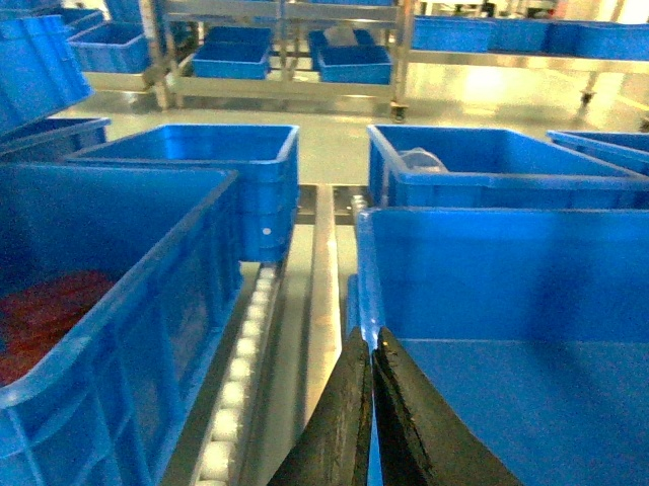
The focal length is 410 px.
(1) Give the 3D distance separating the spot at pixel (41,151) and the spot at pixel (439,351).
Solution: The distance is about 29.1 inches.
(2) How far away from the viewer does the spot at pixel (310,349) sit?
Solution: It's 18.3 inches away.
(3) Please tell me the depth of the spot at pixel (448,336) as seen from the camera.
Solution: The spot at pixel (448,336) sits about 18.4 inches away.
